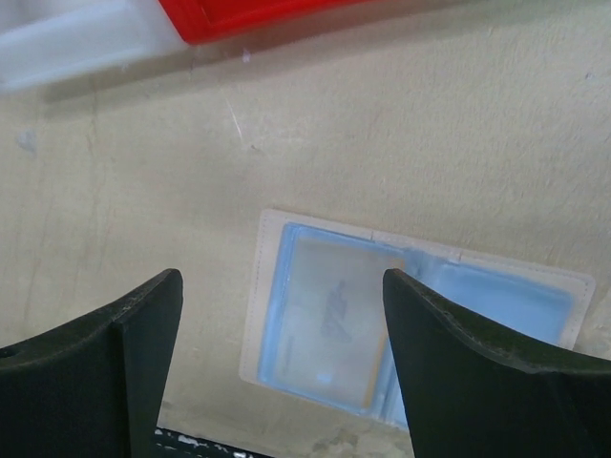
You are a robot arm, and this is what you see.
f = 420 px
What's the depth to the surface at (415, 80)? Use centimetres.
roughly 19.3 cm
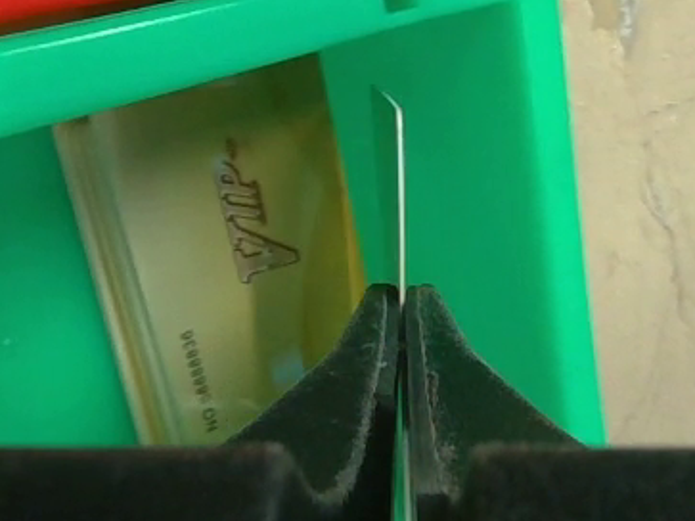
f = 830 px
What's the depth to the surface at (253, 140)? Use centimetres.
roughly 18.3 cm
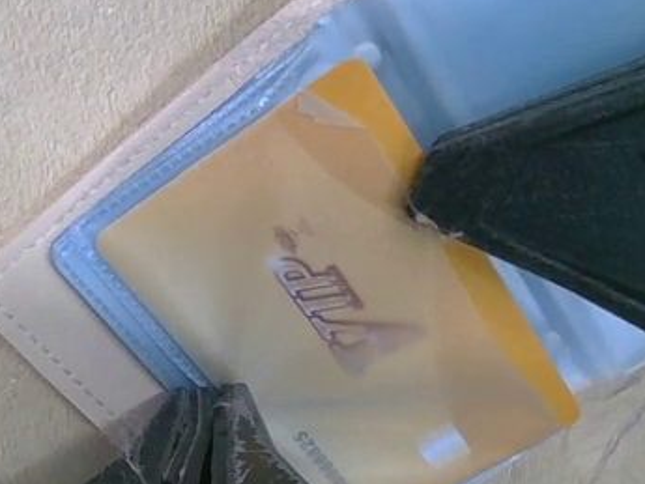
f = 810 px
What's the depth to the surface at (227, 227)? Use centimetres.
roughly 14.2 cm
